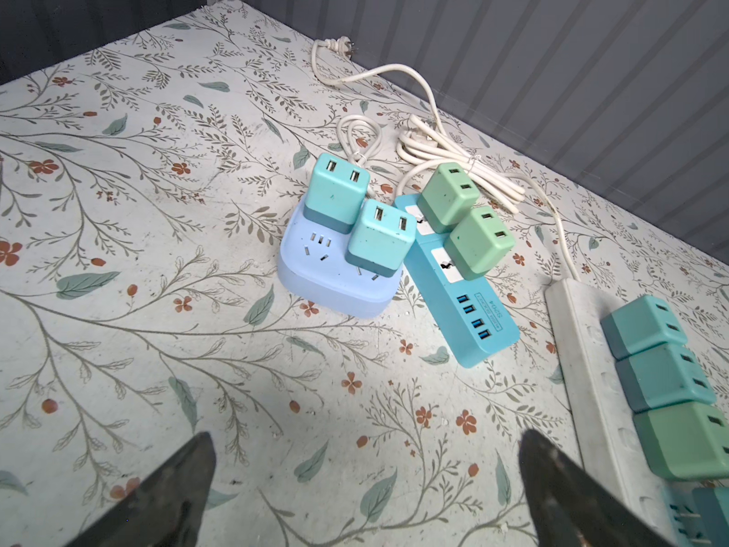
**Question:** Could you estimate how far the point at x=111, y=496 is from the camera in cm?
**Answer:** 16

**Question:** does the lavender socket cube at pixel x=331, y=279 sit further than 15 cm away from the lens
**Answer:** Yes

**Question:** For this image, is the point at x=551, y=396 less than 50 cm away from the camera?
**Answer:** Yes

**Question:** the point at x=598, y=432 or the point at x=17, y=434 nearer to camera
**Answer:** point at x=17, y=434

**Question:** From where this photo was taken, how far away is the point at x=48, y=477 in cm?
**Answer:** 15

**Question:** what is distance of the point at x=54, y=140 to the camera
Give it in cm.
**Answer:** 25

